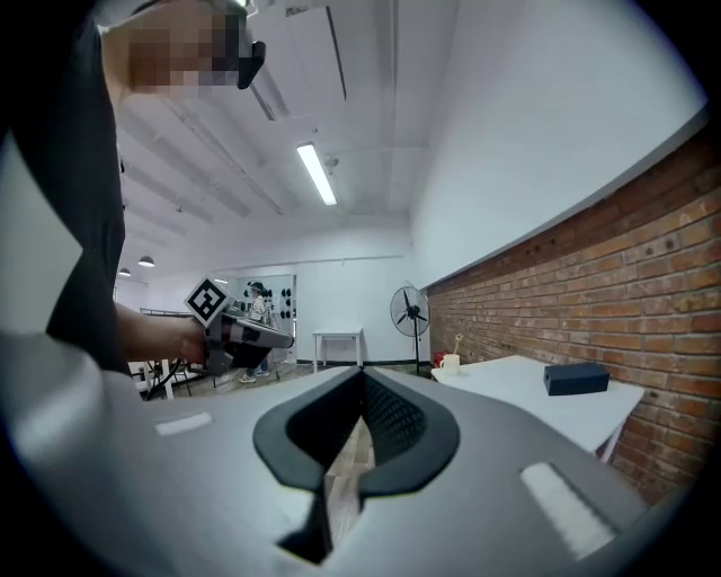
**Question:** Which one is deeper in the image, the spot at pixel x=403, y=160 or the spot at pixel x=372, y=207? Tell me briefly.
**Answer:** The spot at pixel x=372, y=207 is farther.

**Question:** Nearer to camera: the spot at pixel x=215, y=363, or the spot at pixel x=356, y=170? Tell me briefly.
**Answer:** Closer: the spot at pixel x=215, y=363

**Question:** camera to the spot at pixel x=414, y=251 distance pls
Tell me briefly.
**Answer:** About 10.7 feet from the camera.

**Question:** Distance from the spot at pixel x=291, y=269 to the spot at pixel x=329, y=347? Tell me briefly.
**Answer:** 6.1 feet

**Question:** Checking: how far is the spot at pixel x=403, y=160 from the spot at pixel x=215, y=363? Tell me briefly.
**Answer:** Best guess: 9.4 feet.

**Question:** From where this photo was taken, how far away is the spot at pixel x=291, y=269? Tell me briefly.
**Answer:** Close to 11.7 feet.

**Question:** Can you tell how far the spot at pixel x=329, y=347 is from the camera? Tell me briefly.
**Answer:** Maybe 10.5 feet.

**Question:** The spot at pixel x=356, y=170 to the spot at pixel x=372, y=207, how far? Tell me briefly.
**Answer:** approx 3.5 feet

